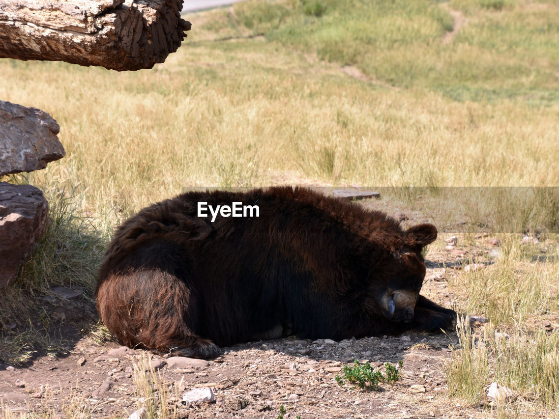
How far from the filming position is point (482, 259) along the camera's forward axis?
6.42 meters

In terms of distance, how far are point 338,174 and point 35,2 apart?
6179 millimetres

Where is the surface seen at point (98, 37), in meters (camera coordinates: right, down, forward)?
(-1.05, -1.00, 3.24)

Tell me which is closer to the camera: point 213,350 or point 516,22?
point 213,350

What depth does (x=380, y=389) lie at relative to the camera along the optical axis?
339 centimetres

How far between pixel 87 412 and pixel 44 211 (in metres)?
2.02

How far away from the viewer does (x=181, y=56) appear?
26571 millimetres

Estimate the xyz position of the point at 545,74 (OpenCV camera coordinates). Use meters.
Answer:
(13.88, -7.06, 29.30)

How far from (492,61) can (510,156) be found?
74.6ft

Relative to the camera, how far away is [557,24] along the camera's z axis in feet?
127

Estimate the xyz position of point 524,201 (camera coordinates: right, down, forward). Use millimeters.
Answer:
(3419, -117, 7821)

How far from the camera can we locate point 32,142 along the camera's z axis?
4.56 meters

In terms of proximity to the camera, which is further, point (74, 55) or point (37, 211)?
point (37, 211)

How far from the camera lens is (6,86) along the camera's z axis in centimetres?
1340

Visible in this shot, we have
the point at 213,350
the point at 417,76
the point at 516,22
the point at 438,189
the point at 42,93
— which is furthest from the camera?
the point at 516,22

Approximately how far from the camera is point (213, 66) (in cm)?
2411

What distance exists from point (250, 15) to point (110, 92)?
3103 centimetres

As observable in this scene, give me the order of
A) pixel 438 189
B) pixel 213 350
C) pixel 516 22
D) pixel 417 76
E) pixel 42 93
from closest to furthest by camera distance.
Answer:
1. pixel 213 350
2. pixel 438 189
3. pixel 42 93
4. pixel 417 76
5. pixel 516 22

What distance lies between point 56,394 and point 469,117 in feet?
47.4

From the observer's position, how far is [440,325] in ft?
14.6

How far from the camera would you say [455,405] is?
3.14m

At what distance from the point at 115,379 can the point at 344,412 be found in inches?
58.2

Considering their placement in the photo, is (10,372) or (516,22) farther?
(516,22)
